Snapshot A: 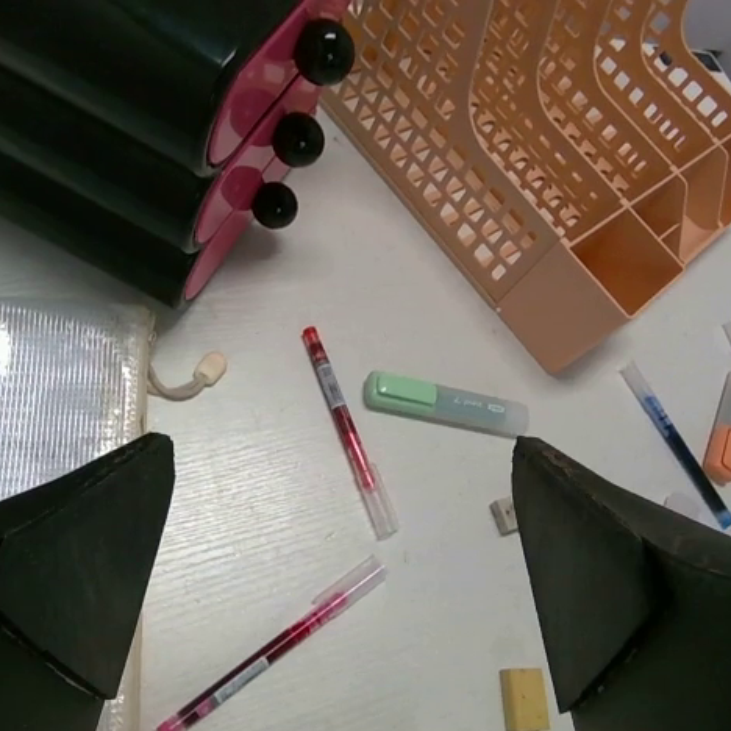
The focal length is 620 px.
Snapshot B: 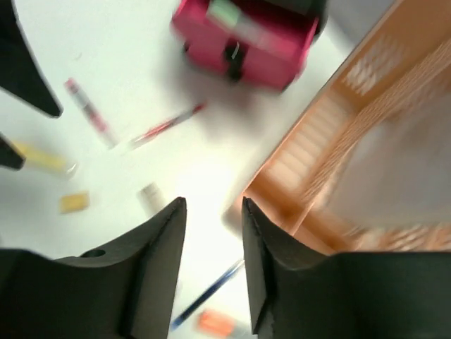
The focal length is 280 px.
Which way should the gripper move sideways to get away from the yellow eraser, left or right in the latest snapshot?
right
